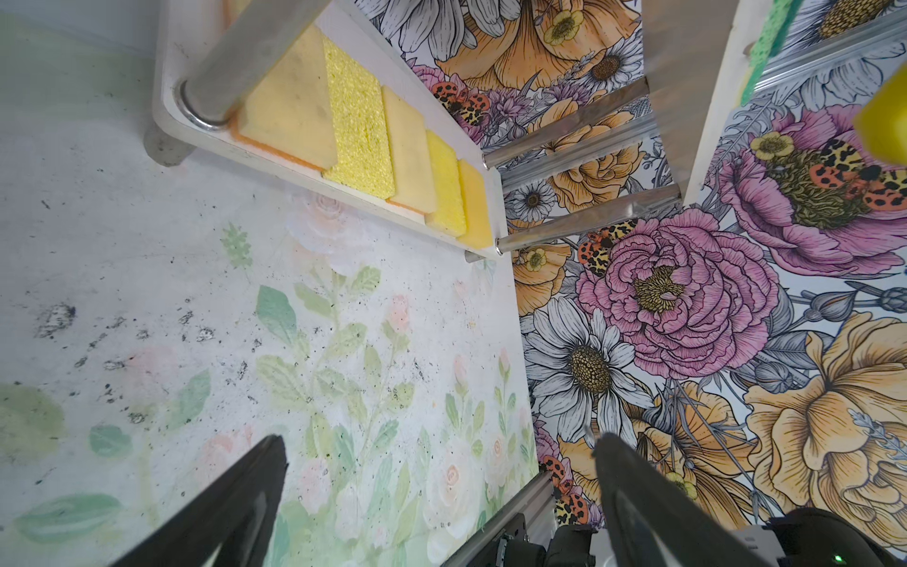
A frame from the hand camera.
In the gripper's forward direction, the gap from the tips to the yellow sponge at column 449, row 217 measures 12.6 inches.
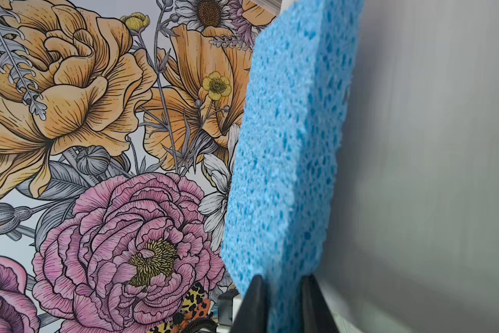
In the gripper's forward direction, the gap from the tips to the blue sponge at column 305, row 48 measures 1.4 inches.
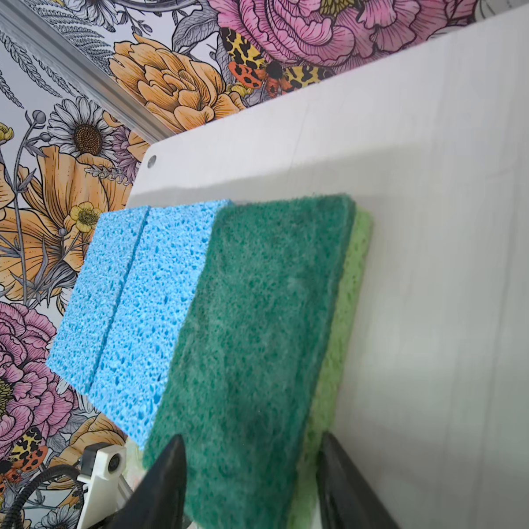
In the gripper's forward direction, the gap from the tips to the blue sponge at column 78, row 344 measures 3.9 inches.
